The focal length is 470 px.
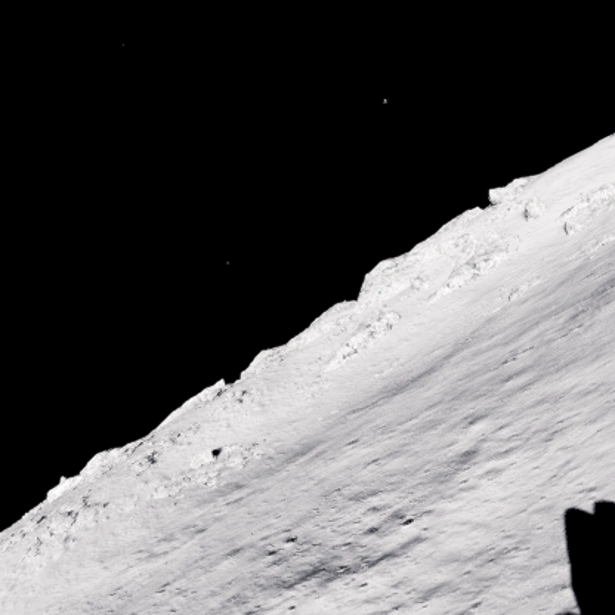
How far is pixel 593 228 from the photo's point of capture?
50462mm

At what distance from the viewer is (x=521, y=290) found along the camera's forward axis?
46457 mm

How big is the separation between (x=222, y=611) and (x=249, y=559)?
133 inches

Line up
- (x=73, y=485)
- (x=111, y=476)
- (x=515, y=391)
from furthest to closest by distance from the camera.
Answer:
(x=73, y=485) → (x=111, y=476) → (x=515, y=391)

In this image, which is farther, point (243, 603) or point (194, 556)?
point (194, 556)

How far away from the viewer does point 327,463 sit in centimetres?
2902

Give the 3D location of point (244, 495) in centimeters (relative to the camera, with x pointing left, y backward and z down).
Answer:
(442, -3302, 1346)

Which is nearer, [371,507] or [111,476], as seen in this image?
[371,507]

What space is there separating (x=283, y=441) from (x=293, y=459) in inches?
296

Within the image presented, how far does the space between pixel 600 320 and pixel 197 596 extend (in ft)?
77.6

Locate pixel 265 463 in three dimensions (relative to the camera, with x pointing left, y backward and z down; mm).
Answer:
(3511, -39291, 13252)

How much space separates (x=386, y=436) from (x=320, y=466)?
16.3ft

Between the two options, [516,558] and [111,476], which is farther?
[111,476]

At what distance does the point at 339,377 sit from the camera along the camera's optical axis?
53.1 metres

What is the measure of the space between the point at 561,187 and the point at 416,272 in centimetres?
2279

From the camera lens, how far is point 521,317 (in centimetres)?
3826

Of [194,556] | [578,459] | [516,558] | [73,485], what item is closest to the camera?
[516,558]

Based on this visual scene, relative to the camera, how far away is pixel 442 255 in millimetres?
72088

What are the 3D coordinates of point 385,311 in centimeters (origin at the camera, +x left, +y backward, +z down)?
(-1066, -6432, 74)

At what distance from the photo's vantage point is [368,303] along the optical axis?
72.2m

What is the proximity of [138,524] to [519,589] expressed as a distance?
116 ft

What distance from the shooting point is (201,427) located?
55.0m

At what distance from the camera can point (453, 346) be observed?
43122 mm
